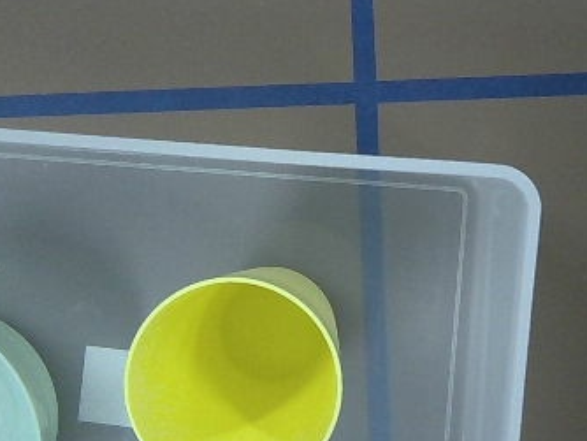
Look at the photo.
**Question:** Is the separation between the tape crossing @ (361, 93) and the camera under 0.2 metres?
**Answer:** no

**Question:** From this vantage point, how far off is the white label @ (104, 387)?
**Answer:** Approximately 0.393 metres.

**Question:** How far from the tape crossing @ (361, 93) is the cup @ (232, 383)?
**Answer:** Somewhere around 0.138 metres.

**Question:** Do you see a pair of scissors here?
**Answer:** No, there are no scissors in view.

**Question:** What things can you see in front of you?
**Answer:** I can see a yellow cup, part of a pale green round container, a whitish rectangular patch, a translucent plastic tray or lid, and blue tape on a brownish surface.

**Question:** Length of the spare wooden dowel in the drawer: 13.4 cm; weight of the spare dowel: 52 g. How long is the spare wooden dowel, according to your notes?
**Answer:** It is 13.4 cm long.

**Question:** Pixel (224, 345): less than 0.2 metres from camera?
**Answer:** no

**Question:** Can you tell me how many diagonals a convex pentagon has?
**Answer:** A convex pentagon has five diagonals.

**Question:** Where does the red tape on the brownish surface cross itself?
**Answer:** The tape is blue, not red; it crosses near the top.

